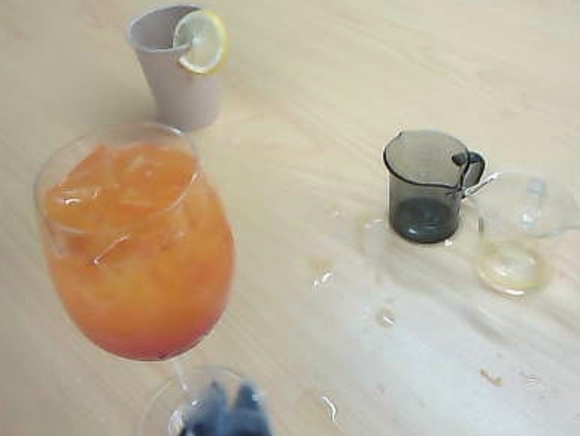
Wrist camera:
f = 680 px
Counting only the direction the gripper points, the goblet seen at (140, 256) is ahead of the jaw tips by 12.7 cm.
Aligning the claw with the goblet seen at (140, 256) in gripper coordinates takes 5.1 cm to the left and 8.8 cm down.
